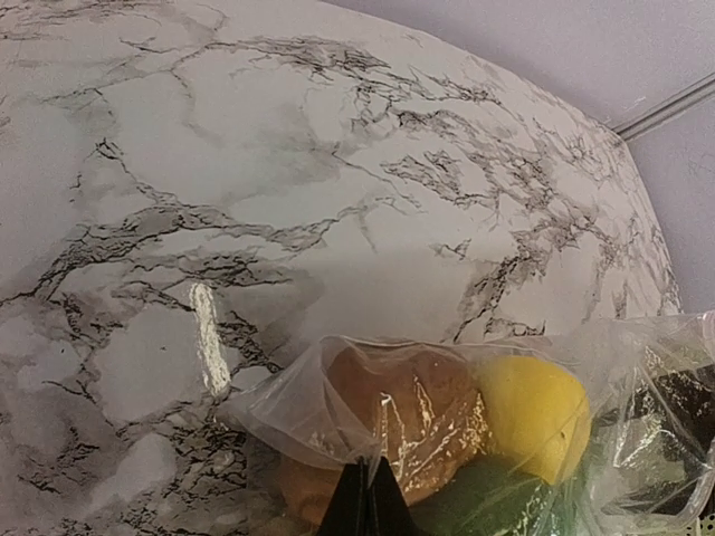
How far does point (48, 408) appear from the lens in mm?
97

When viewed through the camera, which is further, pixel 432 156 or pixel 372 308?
pixel 432 156

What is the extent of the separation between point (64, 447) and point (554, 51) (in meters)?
0.570

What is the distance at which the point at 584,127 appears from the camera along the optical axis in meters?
0.478

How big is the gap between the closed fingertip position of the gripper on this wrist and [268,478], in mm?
62

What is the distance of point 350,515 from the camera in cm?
6.4

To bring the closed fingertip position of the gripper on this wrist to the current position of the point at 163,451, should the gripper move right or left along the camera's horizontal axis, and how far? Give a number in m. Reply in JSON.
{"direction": "left", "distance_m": 0.075}

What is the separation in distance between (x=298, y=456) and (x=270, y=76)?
195 mm

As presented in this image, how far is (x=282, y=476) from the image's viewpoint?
133mm

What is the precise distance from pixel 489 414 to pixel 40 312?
0.180 m

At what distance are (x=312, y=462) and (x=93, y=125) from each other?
171 mm

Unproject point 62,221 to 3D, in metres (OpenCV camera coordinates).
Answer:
(-0.121, -0.022, 0.116)

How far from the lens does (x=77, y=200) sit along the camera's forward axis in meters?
0.122

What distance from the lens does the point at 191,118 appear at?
0.159m

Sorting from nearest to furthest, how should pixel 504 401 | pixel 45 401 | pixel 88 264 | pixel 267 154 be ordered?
1. pixel 45 401
2. pixel 88 264
3. pixel 504 401
4. pixel 267 154

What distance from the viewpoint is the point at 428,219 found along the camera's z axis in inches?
8.71

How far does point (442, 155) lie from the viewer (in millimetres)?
249

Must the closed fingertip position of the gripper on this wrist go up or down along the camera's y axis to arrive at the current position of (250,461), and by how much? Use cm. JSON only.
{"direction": "down", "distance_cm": 2.0}

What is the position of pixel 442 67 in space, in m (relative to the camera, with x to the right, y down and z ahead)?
(0.069, -0.184, 0.294)

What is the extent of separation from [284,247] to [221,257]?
29mm

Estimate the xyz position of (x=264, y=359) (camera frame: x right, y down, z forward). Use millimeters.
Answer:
(-41, 34, 147)

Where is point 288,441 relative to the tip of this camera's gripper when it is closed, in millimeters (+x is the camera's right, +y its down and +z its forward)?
(-30, 10, 39)

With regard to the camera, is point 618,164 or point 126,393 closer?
point 126,393

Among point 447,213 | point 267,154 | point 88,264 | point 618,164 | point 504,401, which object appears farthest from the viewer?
point 618,164

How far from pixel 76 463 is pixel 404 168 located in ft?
0.737

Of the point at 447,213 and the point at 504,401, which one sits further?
the point at 447,213

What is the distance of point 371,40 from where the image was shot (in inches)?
9.92
